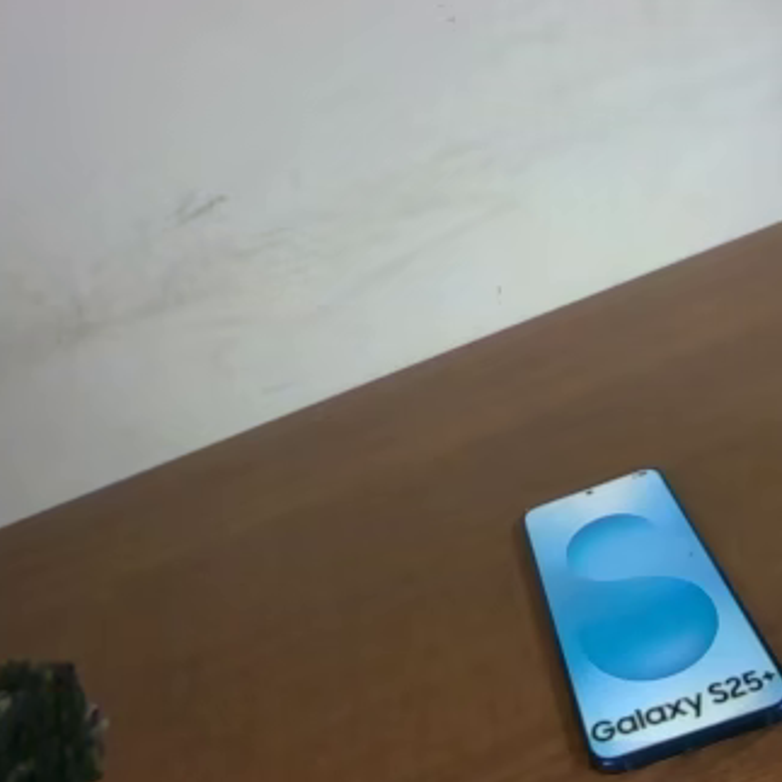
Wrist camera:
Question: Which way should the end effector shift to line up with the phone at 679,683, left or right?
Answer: My answer: right.

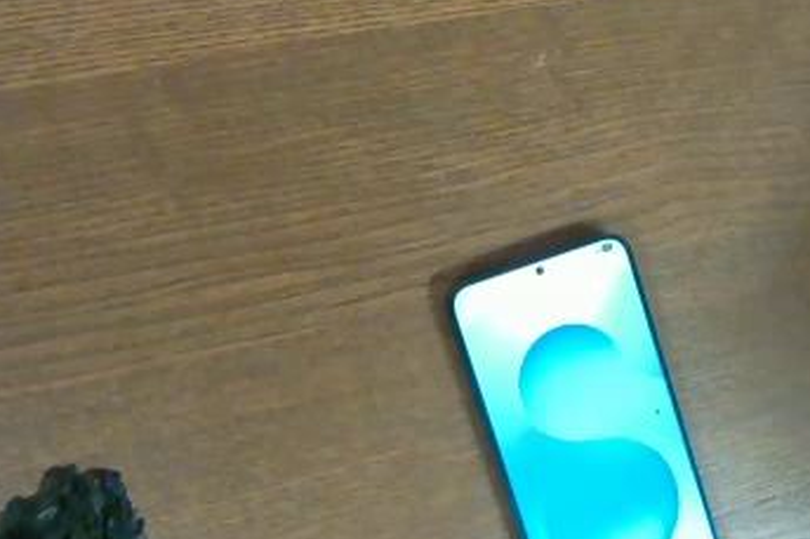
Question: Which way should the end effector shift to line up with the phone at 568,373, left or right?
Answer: My answer: right.

